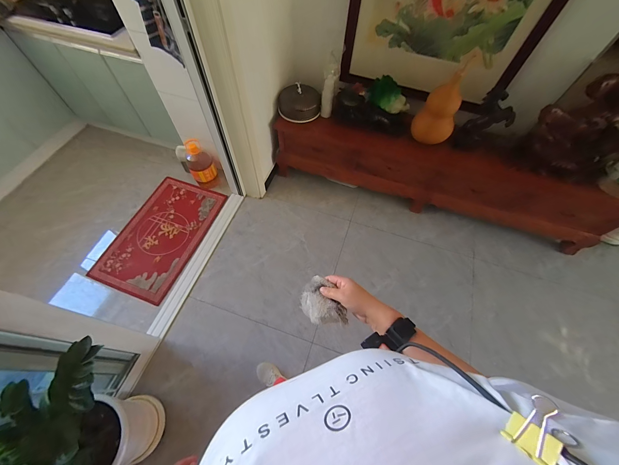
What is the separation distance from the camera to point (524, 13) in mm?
1208

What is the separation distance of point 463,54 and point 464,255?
3.635 ft

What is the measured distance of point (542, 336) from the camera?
131.6cm

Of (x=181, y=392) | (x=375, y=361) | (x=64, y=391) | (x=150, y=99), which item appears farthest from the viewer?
(x=150, y=99)

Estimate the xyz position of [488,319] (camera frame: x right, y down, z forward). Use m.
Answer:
(0.946, 0.459, 1.385)

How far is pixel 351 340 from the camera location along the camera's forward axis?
1.385 meters

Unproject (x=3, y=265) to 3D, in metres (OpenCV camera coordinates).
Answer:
(-1.696, 0.182, 1.454)

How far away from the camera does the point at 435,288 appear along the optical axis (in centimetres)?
149.2

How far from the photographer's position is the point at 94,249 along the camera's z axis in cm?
160.3

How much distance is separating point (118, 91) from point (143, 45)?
0.509 metres

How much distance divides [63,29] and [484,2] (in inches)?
82.85

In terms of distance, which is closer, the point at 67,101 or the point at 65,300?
the point at 65,300

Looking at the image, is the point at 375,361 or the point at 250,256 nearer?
the point at 375,361

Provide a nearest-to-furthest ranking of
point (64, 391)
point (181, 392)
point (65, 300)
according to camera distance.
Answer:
point (64, 391)
point (181, 392)
point (65, 300)

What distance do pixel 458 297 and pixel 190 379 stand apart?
4.847ft

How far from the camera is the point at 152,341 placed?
4.403ft

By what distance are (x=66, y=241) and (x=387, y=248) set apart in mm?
1937

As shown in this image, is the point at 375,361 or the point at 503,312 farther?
the point at 503,312

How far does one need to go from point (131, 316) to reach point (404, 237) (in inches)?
64.49

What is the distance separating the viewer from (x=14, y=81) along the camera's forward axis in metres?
1.582

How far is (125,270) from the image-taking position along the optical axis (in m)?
1.555

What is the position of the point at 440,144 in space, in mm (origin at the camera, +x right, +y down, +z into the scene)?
(732, -494, 1472)

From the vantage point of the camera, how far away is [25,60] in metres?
1.585
